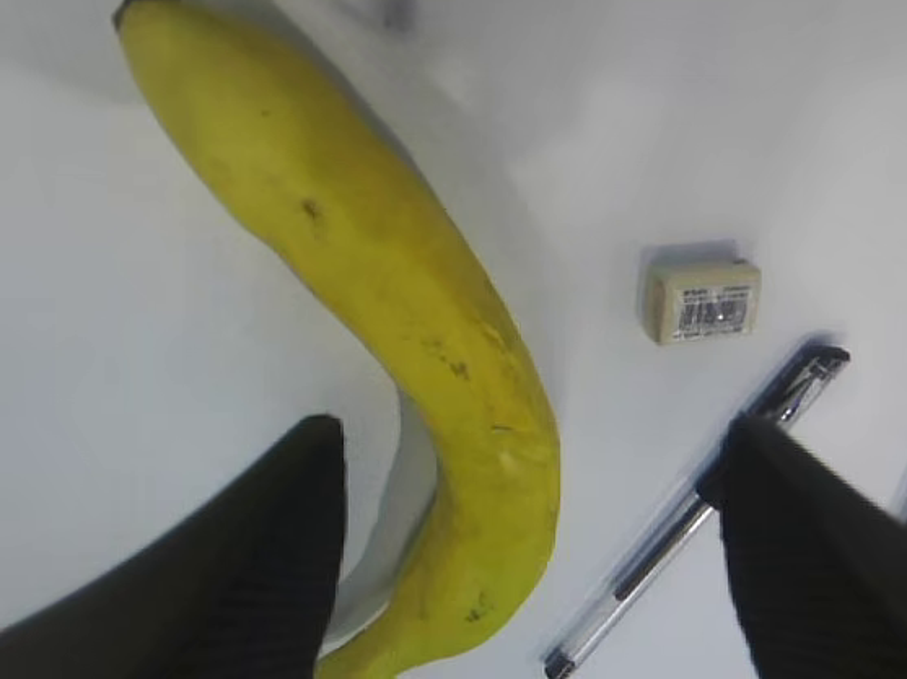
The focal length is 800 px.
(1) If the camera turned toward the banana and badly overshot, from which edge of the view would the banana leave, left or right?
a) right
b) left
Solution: a
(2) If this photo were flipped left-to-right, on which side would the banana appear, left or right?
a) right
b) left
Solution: a
